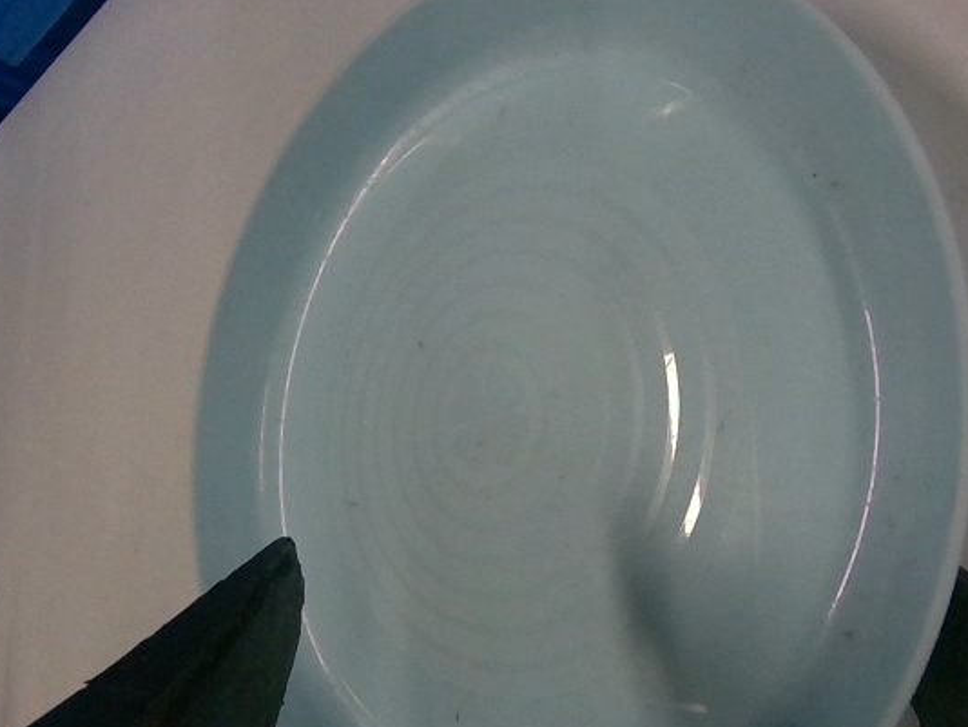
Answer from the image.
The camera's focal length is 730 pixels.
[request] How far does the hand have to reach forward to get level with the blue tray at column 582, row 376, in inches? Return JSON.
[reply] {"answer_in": 1.6}
